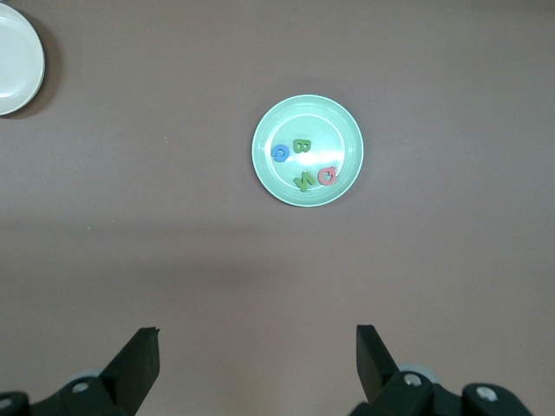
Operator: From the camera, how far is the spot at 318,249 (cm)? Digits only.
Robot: 63.3
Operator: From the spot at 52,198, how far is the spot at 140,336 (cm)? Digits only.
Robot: 63.3
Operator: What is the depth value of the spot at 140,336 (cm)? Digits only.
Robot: 13.5
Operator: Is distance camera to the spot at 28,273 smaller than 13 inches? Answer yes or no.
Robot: No.
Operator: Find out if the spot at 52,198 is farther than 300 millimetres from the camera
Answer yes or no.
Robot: Yes.
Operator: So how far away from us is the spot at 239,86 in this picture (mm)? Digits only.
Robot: 614
